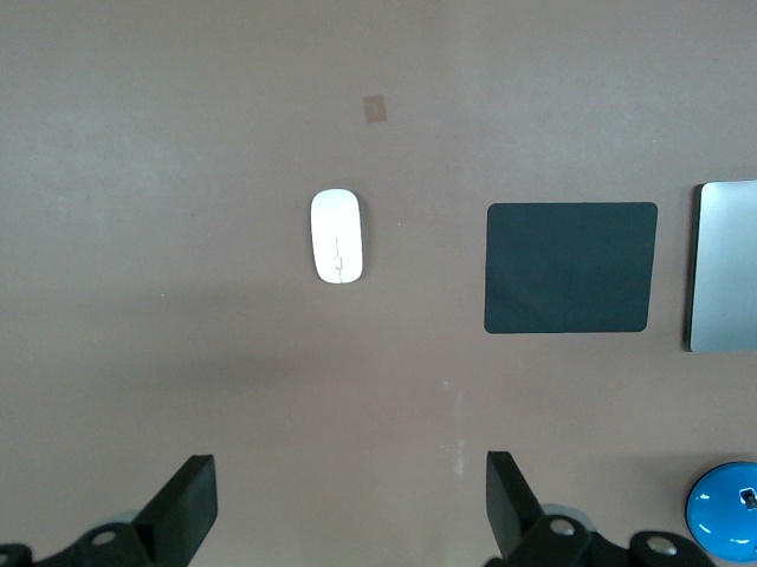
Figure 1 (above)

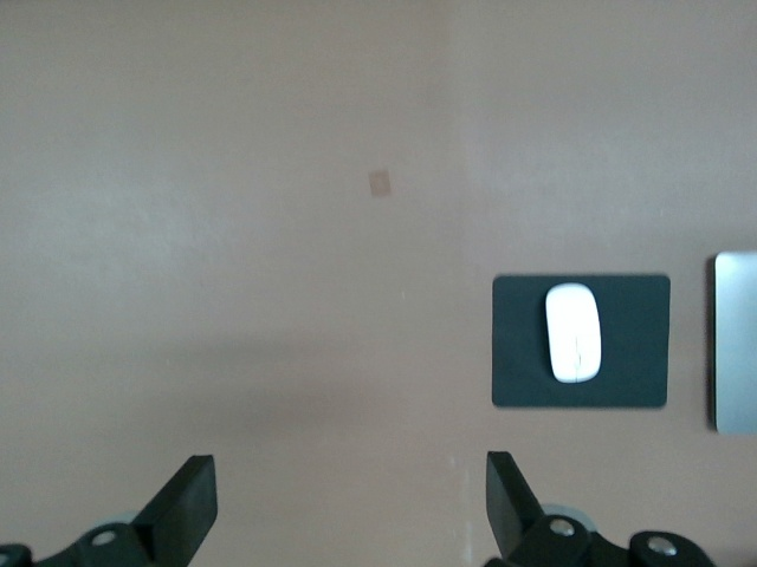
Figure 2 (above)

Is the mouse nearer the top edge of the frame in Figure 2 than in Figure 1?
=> No.
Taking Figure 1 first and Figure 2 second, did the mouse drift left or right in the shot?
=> Right.
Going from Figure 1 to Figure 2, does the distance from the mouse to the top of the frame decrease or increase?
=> Increase.
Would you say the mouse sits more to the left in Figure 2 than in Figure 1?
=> No.
